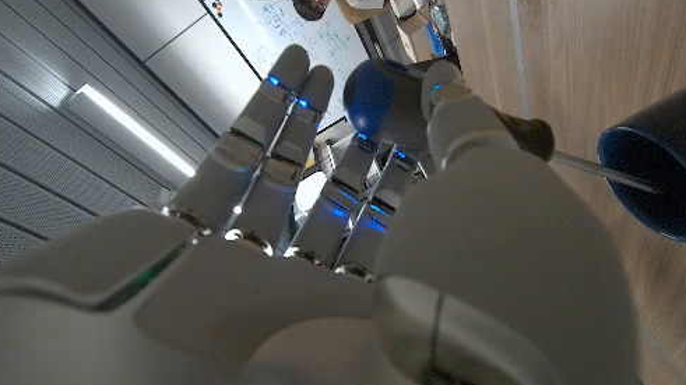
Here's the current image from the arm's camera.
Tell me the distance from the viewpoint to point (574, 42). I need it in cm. 35.1 centimeters.
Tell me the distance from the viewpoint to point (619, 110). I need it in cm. 33.7 centimeters.
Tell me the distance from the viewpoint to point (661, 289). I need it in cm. 42.9 centimeters.
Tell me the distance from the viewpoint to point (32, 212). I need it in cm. 124.2 centimeters.
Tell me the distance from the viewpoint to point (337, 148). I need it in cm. 275.9 centimeters.
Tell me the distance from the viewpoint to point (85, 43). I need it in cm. 185.5 centimeters.
